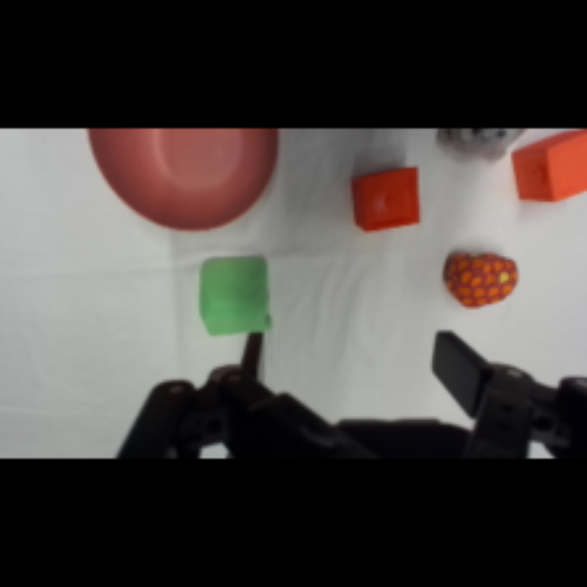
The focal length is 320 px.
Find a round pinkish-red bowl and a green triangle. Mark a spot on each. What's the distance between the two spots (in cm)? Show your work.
Round pinkish-red bowl: pixel (184, 174), depth: about 35.5 cm
Green triangle: pixel (234, 294), depth: about 36.1 cm
Gap across the image: about 14.6 cm
Depth gap = 36.1 - 35.5 = 0.6 cm
Total distance = sqrt(gap across the image^2 + depth gap^2) = sqrt(14.6^2 + 0.6^2) = 14.6 cm
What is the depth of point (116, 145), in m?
0.314
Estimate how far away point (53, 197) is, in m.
0.363
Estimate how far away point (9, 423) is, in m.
0.463
